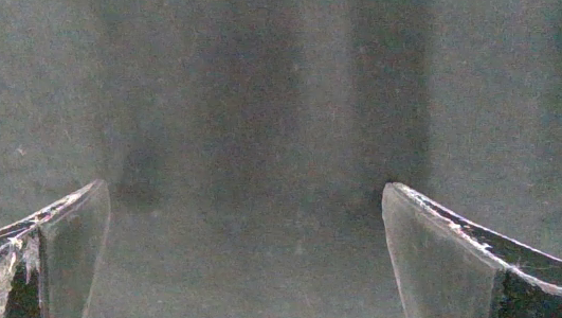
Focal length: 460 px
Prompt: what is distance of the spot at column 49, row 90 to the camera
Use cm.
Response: It's roughly 14.7 cm from the lens.

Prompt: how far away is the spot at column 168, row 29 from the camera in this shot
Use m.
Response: Depth: 0.140 m.

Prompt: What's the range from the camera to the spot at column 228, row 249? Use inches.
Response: 6.4 in or so.

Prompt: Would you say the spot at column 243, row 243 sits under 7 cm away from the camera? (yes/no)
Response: no

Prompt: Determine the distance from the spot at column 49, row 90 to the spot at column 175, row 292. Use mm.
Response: The distance is about 84 mm.

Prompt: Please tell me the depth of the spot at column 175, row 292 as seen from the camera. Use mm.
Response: It's about 169 mm away.

